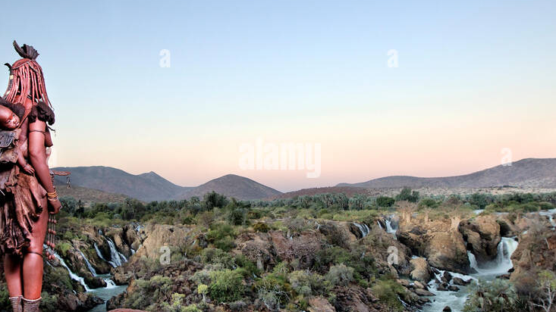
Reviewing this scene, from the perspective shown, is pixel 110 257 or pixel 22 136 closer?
pixel 22 136

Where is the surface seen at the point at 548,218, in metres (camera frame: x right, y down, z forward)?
(20.55, 4.88, 27.54)

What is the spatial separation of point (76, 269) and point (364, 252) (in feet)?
49.4

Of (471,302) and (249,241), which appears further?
(249,241)

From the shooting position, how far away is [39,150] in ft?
17.7

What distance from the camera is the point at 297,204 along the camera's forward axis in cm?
4051

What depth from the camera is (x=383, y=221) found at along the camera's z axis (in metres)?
29.9

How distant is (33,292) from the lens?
533cm

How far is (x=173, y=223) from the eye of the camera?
23.5 meters

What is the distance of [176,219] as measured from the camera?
2417 centimetres

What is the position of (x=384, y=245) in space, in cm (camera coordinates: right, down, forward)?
(690, 593, 2339)

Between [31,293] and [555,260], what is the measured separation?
19118 mm

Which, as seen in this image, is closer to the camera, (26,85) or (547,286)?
(26,85)

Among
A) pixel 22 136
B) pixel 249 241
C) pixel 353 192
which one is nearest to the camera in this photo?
pixel 22 136

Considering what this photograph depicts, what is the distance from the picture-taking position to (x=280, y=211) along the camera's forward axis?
31.3 metres

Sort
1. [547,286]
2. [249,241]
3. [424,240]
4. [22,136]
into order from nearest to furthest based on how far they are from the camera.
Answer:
1. [22,136]
2. [547,286]
3. [249,241]
4. [424,240]

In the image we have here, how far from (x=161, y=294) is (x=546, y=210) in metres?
36.5

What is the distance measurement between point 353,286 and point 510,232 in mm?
19286

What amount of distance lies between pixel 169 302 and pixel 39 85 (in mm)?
9102

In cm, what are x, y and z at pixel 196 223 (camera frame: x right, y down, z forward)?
(-502, 426, 2253)

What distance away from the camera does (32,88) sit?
5641mm

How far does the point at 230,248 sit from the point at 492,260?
20.6 m

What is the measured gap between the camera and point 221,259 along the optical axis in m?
15.2
